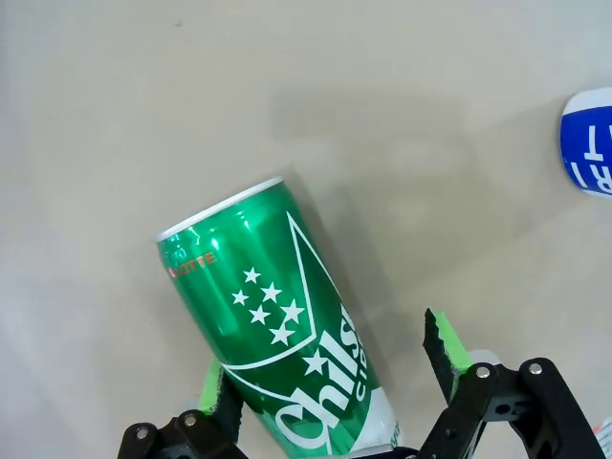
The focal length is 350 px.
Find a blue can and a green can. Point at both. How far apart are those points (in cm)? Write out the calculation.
Blue can: pixel (589, 143), depth ≈ 10.7 cm
Green can: pixel (278, 315), depth ≈ 10.2 cm
Offset across the image ≈ 14.1 cm
Depth offset = 10.7 - 10.2 = 0.5 cm
Total distance = √(offset across the image² + depth offset²) = √(14.1² + 0.5²) = 14.1 cm
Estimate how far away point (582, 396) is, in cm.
16.5
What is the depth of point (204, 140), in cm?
13.9
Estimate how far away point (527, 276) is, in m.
0.146
